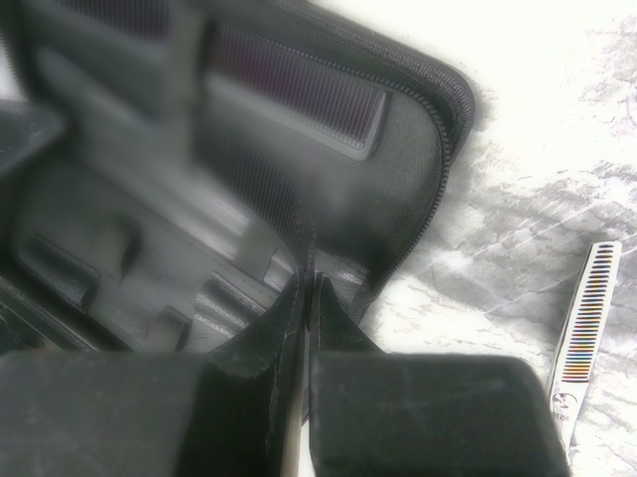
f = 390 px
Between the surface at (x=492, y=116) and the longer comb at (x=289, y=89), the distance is 0.071 meters.
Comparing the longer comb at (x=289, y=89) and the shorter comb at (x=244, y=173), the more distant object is the shorter comb.
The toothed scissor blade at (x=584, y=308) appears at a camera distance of 0.133 meters.
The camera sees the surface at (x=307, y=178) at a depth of 0.154 meters.
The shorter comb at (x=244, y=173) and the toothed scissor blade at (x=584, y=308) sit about 0.139 meters from each other.
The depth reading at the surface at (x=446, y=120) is 0.124 meters.
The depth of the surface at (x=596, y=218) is 0.126 meters.
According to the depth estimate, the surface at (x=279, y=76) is 0.143 meters from the camera.
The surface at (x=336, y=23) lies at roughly 0.130 meters from the camera.
